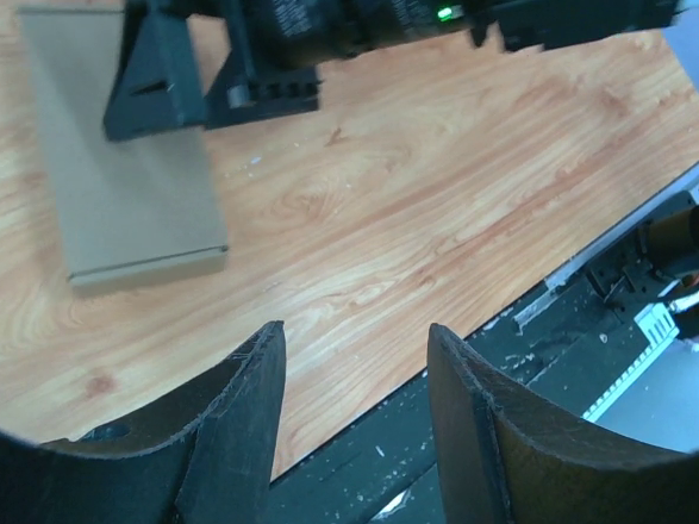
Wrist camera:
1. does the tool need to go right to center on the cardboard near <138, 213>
No
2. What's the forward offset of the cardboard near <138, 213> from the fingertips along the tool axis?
About 145 mm along the axis.
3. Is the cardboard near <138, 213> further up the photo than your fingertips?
Yes.
